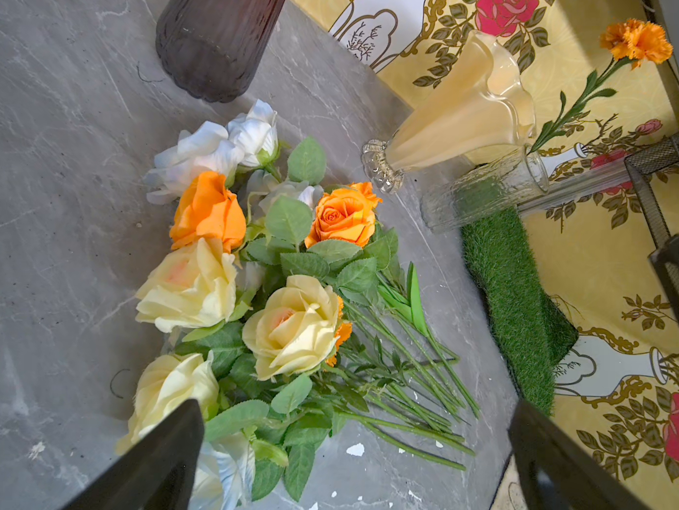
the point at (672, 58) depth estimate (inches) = 16.2
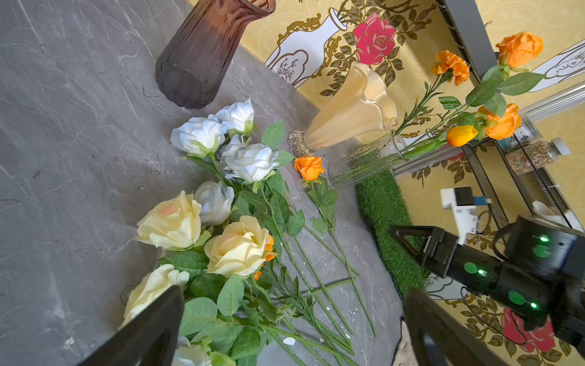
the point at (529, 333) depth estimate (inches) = 24.0
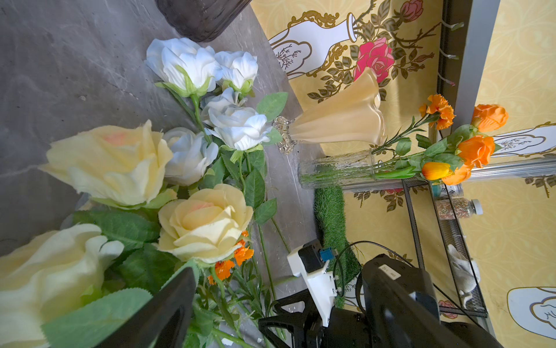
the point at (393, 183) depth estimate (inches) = 34.6
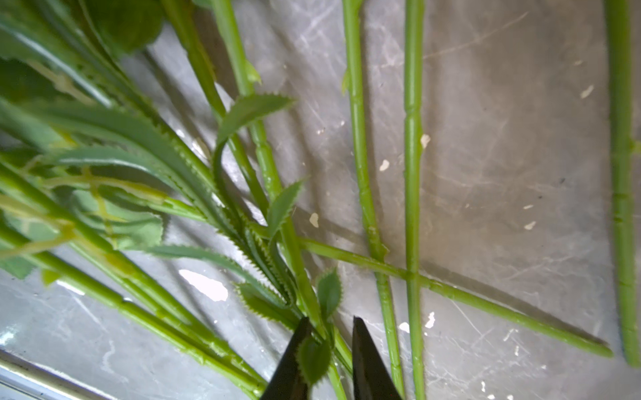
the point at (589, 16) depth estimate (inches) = 2.9
